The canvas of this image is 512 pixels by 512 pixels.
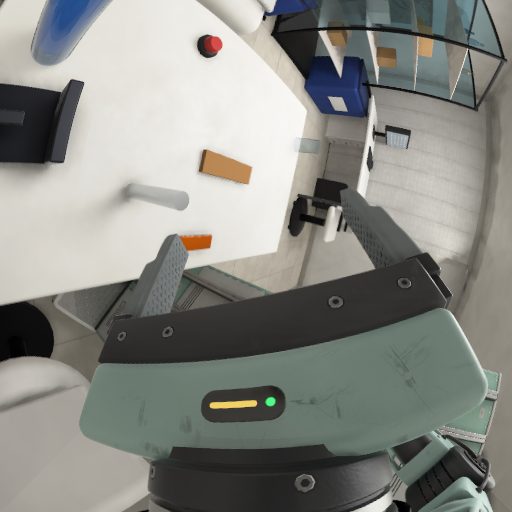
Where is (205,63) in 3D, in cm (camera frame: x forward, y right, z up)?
(35.6, -10.4, 39.5)

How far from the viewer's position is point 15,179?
0.174 m

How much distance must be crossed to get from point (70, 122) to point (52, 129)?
0.037 meters

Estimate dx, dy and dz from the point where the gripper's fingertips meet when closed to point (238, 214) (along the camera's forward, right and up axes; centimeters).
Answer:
(48.0, -5.0, 9.2)

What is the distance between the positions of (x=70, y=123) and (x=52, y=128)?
0.129ft

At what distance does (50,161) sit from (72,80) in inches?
3.78

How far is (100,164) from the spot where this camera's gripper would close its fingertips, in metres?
0.296

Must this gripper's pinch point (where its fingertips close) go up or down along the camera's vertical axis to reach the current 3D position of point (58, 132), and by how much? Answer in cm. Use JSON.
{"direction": "up", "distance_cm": 11.3}

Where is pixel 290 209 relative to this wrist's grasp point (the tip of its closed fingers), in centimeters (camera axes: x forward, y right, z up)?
(259.6, 41.3, 53.8)

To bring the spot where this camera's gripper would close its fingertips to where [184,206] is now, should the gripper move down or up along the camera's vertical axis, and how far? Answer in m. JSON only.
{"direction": "up", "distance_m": 0.042}

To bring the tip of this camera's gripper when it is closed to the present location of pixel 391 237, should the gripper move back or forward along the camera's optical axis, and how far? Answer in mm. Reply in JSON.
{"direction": "back", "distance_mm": 63}

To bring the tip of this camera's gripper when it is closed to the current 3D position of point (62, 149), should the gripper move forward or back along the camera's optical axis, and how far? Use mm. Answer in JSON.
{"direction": "forward", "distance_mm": 24}

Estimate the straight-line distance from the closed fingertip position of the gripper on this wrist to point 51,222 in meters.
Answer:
0.308

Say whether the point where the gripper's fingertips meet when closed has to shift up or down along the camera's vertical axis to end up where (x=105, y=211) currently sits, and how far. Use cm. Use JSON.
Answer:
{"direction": "up", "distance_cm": 5.0}

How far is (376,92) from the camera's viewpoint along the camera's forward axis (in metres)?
2.664

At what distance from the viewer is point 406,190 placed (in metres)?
2.705

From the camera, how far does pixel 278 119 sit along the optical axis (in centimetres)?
64.4

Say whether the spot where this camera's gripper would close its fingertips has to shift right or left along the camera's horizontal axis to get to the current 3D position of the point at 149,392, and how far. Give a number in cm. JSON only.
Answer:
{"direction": "left", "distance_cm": 3.0}

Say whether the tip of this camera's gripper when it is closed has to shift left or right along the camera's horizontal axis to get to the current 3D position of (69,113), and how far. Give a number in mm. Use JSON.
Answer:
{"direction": "left", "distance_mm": 208}

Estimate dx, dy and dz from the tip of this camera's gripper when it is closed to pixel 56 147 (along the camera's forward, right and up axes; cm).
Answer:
(1.7, -22.0, 9.7)
